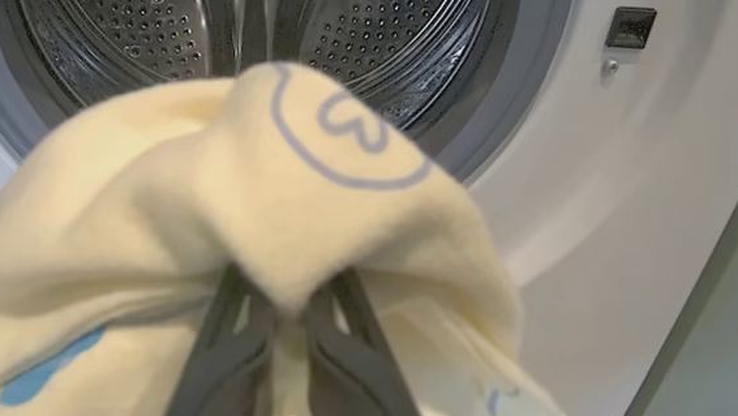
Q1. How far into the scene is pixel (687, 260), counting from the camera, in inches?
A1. Around 17.0 inches.

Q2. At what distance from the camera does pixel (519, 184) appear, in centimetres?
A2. Around 40.1 centimetres.

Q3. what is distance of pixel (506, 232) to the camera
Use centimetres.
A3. Around 42.2 centimetres.

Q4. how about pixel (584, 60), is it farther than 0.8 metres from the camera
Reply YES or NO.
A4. NO.

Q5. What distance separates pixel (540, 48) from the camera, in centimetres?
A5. Around 34.5 centimetres.

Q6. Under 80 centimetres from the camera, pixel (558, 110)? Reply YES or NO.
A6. YES.

